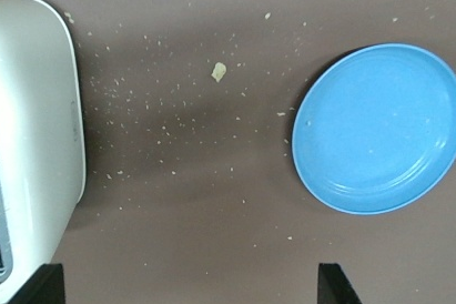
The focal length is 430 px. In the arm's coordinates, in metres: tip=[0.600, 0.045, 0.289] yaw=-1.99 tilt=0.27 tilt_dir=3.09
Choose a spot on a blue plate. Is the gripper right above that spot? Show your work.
Blue plate: at (380, 128)
Spot straight below the gripper: (181, 76)
Offset right in the image ≈ 0.219 m
Offset up in the image ≈ -0.069 m
Image right, in the arm's axes = (cos(yaw), sin(yaw)) = (cos(-1.99), sin(-1.99)) = (-0.407, -0.913)
Image up, in the arm's axes = (-sin(yaw), cos(yaw)) = (0.913, -0.407)
Move = offset right * image right + offset up * image up = 0.219 * (-0.407, -0.913) + (-0.069) * (0.913, -0.407) = (-0.152, -0.172) m
Goal = tip + move = (0.600, 0.045) + (-0.152, -0.172) = (0.448, -0.127) m
Distance to move = sqrt((-0.152)^2 + (-0.172)^2) = 0.230 m
Lined up (within 0.02 m)? 0.230 >= 0.02, so no
